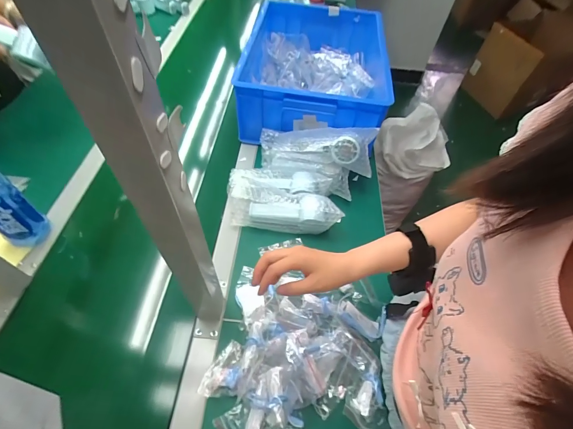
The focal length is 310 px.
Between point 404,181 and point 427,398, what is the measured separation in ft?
3.77

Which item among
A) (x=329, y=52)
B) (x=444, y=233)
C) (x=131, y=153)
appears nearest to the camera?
(x=131, y=153)

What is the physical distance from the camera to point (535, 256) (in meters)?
0.17

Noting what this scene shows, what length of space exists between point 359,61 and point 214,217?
0.74 metres

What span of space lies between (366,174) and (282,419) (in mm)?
460

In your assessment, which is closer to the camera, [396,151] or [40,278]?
[40,278]

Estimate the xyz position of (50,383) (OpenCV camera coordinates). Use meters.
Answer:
(-0.465, 0.334, 0.601)

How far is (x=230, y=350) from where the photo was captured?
47.4 centimetres

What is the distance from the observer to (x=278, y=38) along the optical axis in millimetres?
939

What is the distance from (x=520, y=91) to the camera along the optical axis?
2.17 metres

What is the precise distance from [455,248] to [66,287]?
0.74 meters

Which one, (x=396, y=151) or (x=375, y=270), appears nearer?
(x=375, y=270)

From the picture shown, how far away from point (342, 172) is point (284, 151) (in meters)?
0.13

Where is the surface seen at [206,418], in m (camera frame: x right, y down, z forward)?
(-0.113, 0.288, 0.431)

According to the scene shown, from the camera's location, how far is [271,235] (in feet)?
2.02

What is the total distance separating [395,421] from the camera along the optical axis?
38.6 centimetres

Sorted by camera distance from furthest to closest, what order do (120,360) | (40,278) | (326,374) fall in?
(120,360) > (40,278) > (326,374)

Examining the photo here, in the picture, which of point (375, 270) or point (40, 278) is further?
point (40, 278)

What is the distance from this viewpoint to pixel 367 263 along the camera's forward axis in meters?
0.39

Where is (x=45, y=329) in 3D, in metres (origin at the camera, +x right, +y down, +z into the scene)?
(-0.481, 0.229, 0.608)

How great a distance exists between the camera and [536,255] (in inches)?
6.77

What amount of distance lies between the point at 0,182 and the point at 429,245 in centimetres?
67.1

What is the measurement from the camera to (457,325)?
8.64 inches
